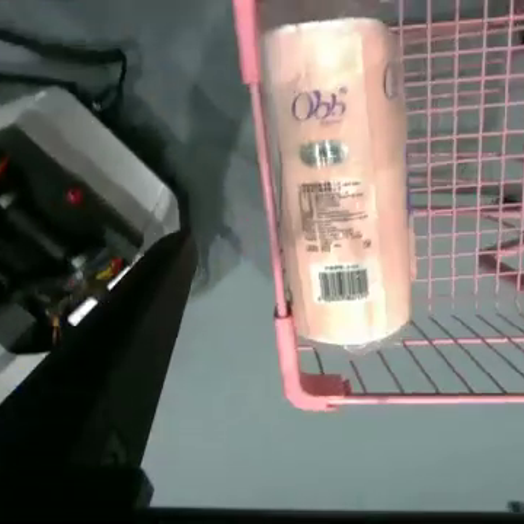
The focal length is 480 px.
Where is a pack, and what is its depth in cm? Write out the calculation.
Location: (328, 175)
Edges: (282, 188), (405, 176)
Span in pixels = √((405 − 282)² + (188 − 176)²) = 124 px
Real span ≈ 7.4 cm
Distance from the camera = focal length × real span / span in pixels = 480 × 7.4 / 124 = 28.6 cm
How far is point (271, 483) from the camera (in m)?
1.21
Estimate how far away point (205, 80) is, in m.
0.82
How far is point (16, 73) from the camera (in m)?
0.78
